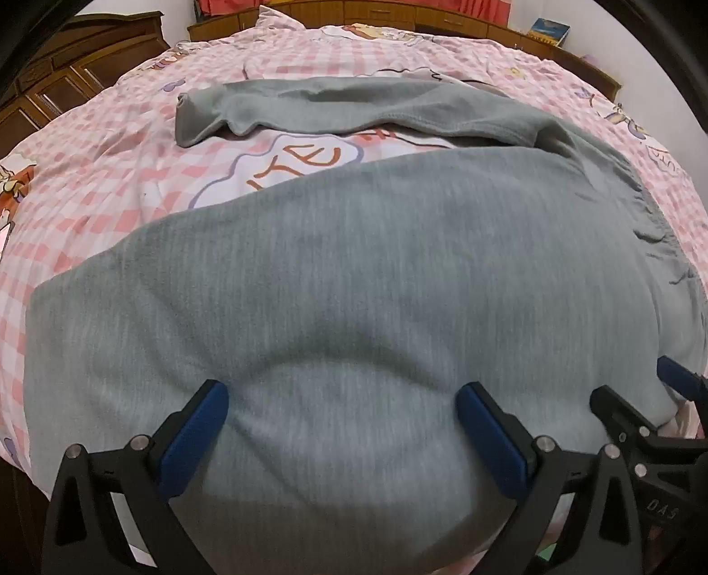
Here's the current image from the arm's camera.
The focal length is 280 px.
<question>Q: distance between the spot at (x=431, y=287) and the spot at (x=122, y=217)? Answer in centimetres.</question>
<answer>16.6 centimetres</answer>
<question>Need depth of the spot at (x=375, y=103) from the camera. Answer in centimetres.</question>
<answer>19.5 centimetres</answer>
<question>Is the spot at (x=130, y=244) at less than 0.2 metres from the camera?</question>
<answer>yes</answer>
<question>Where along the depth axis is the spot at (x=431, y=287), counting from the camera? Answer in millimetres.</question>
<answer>102 millimetres</answer>
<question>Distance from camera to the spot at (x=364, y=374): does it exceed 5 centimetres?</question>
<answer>yes</answer>
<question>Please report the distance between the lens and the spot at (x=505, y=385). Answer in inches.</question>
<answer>3.6 inches</answer>
